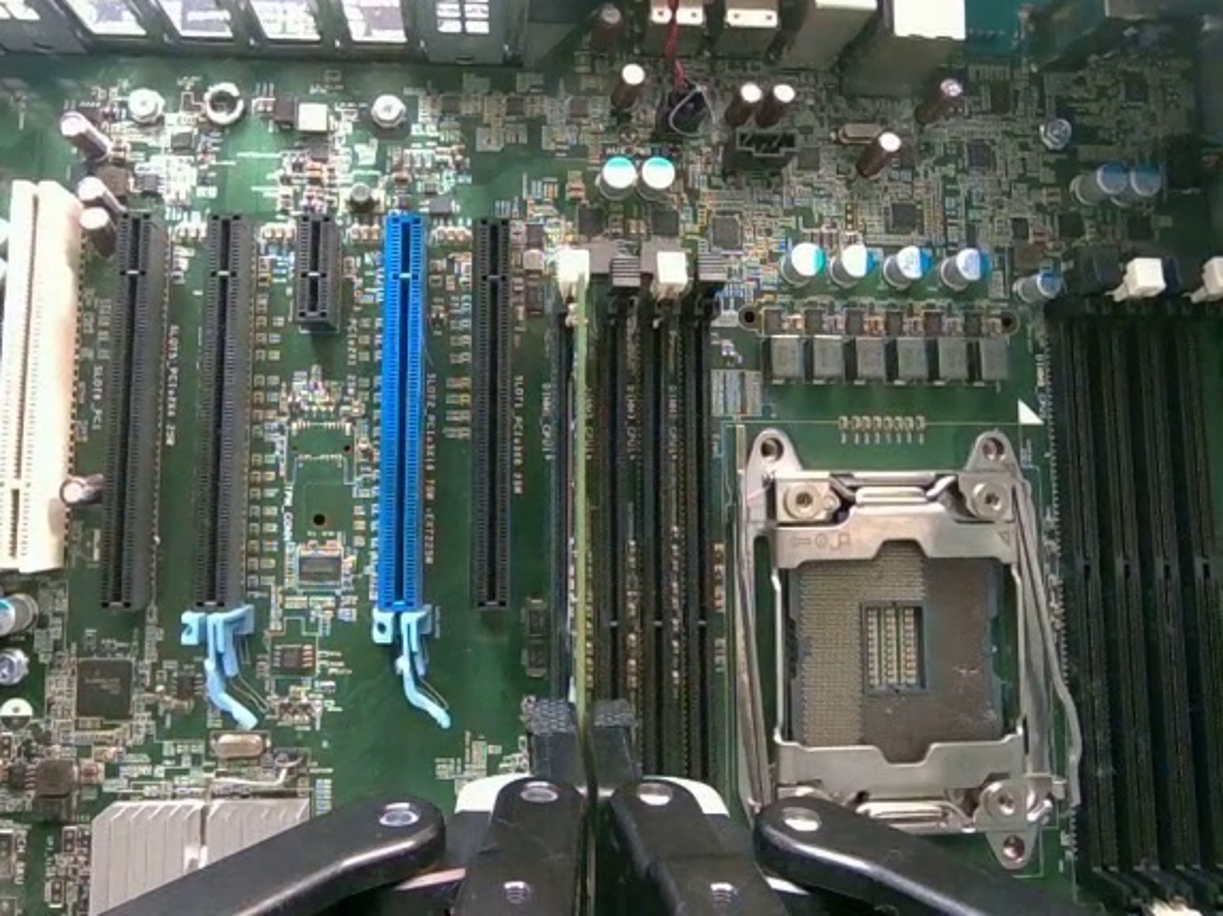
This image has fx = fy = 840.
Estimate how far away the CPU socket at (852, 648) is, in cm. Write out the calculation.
Physical size ≈ 7.9 cm
Endpoints: (734, 647), (1054, 650)
Size in the image = √((1054 - 734)² + (650 - 647)²) = 320 px
Depth = focal length · physical size / size in the image = 840 · 7.9 / 320 = 20.7 cm
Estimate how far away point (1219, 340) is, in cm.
21.2
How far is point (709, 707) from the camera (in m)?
0.20
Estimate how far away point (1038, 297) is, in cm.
20.9
